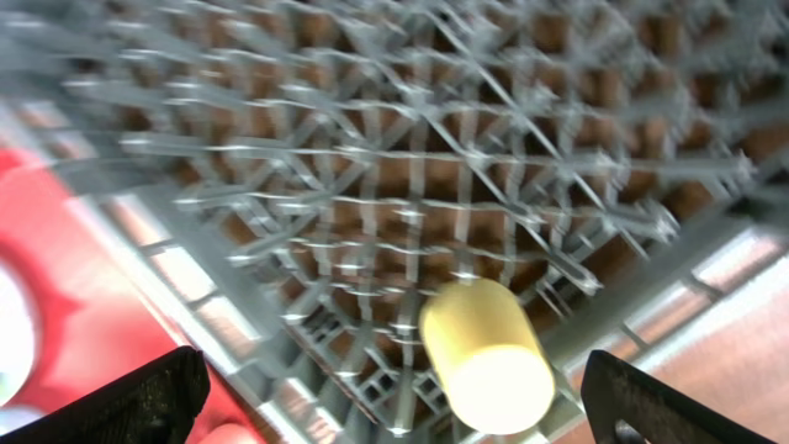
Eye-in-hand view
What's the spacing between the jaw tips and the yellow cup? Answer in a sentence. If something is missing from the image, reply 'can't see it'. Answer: The yellow cup is 14.6 cm away.
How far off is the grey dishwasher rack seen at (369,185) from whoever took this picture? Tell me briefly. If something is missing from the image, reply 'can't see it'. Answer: 33.3 cm.
